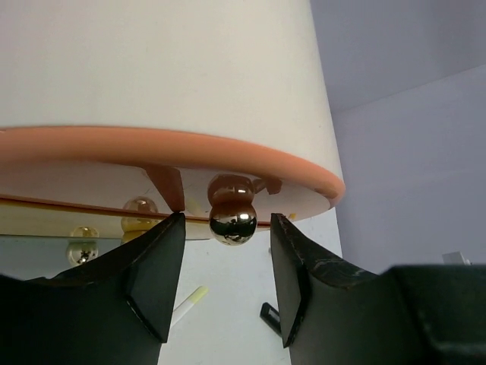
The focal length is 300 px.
Work out how far left or right the shiny round knob at x=231, y=220 is from the claw. Use centimeters.

0.3 cm right

